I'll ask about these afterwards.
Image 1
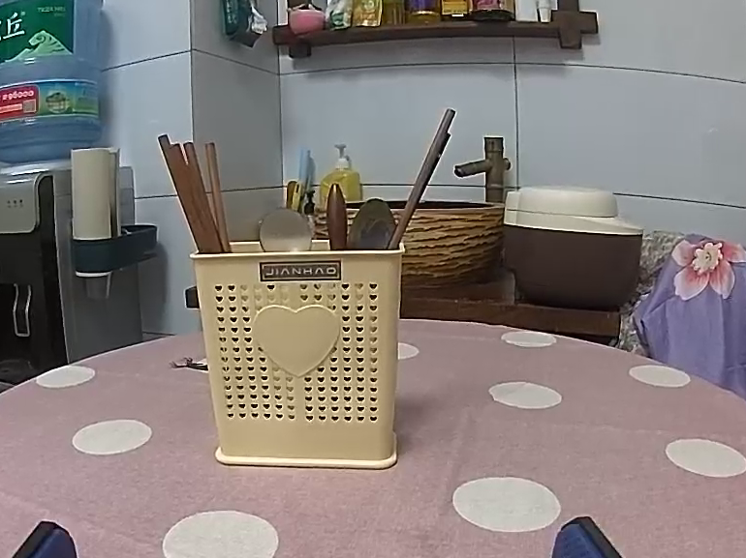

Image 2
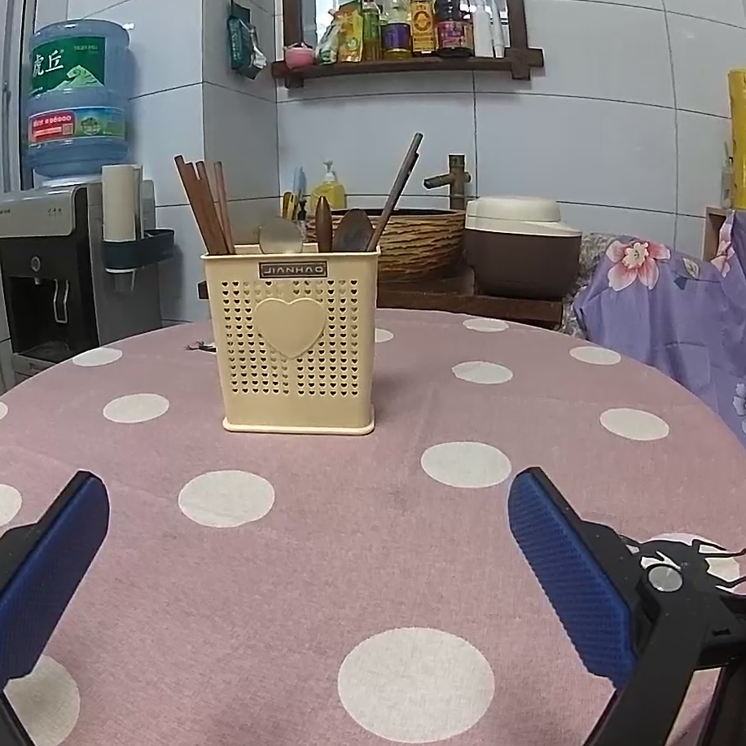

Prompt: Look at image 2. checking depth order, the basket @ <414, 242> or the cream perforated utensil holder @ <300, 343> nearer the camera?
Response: The cream perforated utensil holder.

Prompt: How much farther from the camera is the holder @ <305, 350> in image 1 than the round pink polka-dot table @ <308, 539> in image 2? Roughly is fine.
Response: 0.11 meters.

